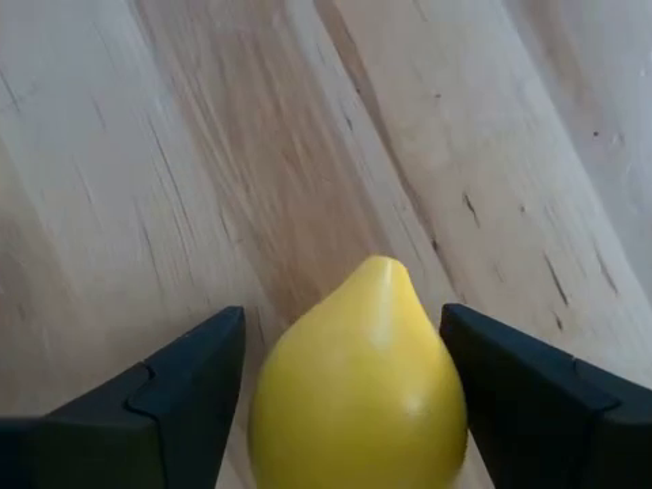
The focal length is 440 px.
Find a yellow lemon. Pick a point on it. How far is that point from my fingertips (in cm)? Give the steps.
Where the fingertips would meet: pixel (351, 319), depth ≈ 10.9 cm
Yellow lemon: pixel (359, 420), depth ≈ 7.9 cm
Ahead = object depth − fingertip depth = 7.9 − 10.9 = -3.0 cm
Right of the fingertips ≈ -0.1 cm
Down from the fingertips ≈ 1.3 cm
Total distance = √(ahead² + right² + down²) = √((-3.0)² + (-0.1)² + 1.3²) = 3.3 cm
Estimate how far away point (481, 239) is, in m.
0.12
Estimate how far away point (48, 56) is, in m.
0.11
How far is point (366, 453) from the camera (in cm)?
7.8
